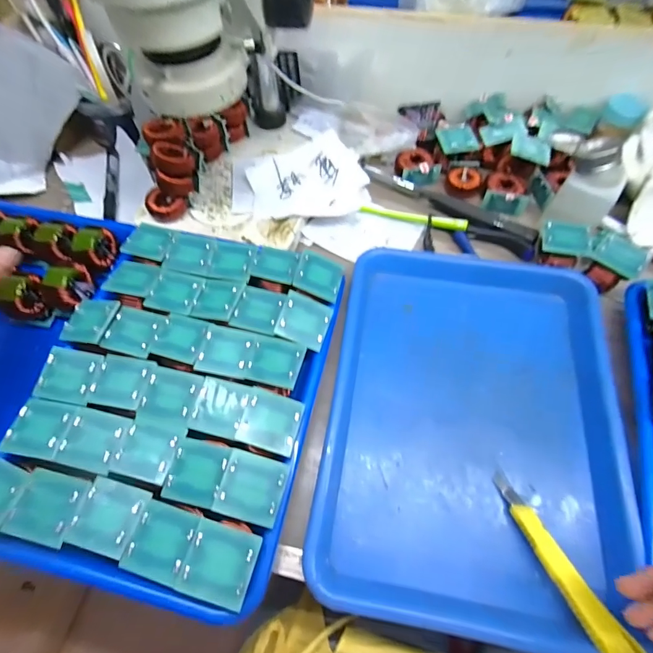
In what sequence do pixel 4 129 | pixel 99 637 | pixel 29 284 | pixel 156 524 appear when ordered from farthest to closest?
pixel 99 637, pixel 4 129, pixel 29 284, pixel 156 524

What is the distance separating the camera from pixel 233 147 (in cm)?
51.2

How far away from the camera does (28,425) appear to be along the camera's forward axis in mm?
310

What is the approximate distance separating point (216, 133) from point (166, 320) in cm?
27.6

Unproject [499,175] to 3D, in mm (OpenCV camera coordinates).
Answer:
(223, -195, 485)

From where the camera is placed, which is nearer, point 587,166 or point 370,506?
point 370,506

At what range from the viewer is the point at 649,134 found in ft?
1.47

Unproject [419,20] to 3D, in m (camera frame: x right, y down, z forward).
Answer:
(0.123, -0.405, 0.497)

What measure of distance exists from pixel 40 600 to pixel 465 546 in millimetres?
1137

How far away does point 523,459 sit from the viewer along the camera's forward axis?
33.5cm

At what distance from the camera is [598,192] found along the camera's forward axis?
397 millimetres

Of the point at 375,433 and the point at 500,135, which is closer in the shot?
the point at 375,433

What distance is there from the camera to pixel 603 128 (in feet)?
1.62

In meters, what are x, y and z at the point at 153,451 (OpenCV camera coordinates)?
(-0.138, 0.100, 0.300)

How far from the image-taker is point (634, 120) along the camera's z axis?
473 millimetres

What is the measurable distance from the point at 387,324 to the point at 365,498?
0.17m

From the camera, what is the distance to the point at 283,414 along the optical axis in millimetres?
312

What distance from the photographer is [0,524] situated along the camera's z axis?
0.898ft

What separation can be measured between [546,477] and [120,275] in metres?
0.45

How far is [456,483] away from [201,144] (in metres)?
0.49

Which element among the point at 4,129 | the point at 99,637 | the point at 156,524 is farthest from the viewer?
the point at 99,637

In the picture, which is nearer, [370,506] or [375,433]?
[370,506]

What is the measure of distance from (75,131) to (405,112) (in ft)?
1.60
